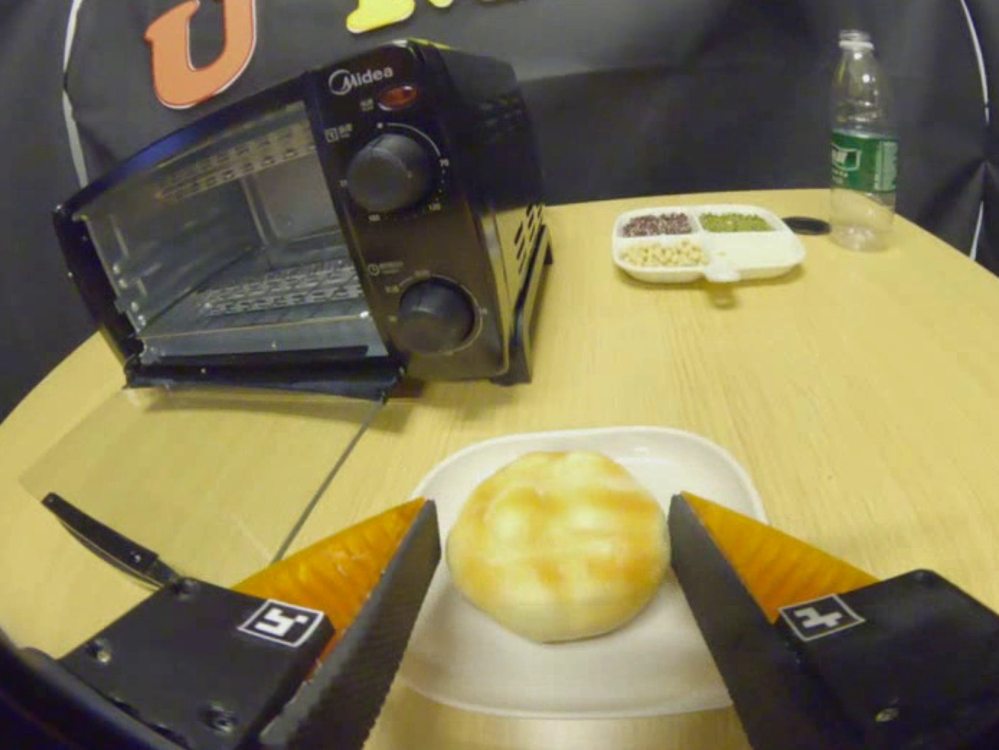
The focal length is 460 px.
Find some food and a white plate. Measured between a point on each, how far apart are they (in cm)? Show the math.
Food: at (653, 254), depth: about 37.8 cm
White plate: at (744, 254), depth: about 34.7 cm
Offset in the image plane: about 7.0 cm
Depth offset = 37.8 - 34.7 = 3.1 cm
Total distance = sqrt(offset in the image plane^2 + depth offset^2) = sqrt(7.0^2 + 3.1^2) = 7.7 cm
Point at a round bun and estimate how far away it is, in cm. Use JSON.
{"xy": [558, 543], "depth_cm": 12.1}
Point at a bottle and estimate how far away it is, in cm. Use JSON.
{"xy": [865, 149], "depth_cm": 29.3}
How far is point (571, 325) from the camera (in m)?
0.33
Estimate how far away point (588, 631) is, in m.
0.11
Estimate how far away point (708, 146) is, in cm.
60.9
